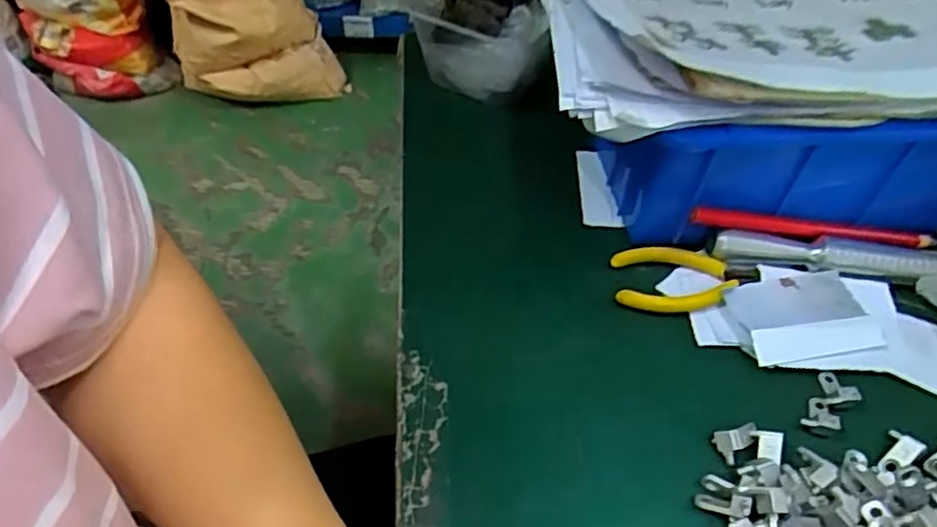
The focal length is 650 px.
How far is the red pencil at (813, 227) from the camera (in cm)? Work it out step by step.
Edges: (689, 215), (932, 245)
Actual size across the view: about 14.3 cm
Size in pixels = sqrt((932 - 689)^2 + (245 - 215)^2) = 245 px
Distance = focal length * actual size / size in pixels = 650 * 14.3 / 245 = 37.9 cm
